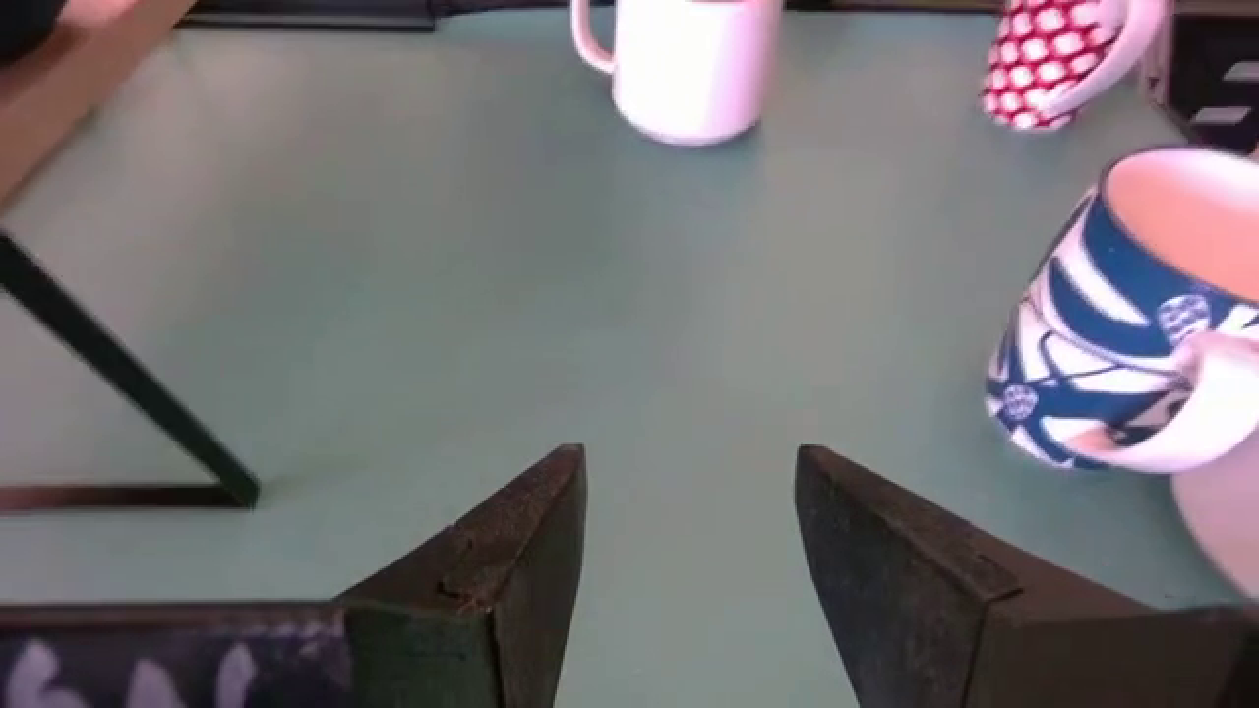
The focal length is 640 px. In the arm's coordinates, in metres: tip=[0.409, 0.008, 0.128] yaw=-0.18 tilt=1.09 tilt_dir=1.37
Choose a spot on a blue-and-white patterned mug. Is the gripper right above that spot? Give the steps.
Blue-and-white patterned mug: pixel (1126, 360)
Where the gripper would land: (656, 688)
Offset right in the image ≈ 0.153 m
Offset up in the image ≈ 0.081 m
Image right, in the arm's axes = (cos(yaw), sin(yaw)) = (cos(-0.18), sin(-0.18)) = (0.984, -0.179)
Image up, in the arm's axes = (-sin(yaw), cos(yaw)) = (0.179, 0.984)
Move = offset right × image right + offset up × image up = 0.153 × (0.984, -0.179) + 0.081 × (0.179, 0.984) = (0.165, 0.052) m
New position = tip + move = (0.409, 0.008) + (0.165, 0.052) = (0.574, 0.060) m
Distance to move = √(0.165² + 0.052²) = 0.173 m
Lined up (within 0.02 m)? 0.173 ≥ 0.02, so no
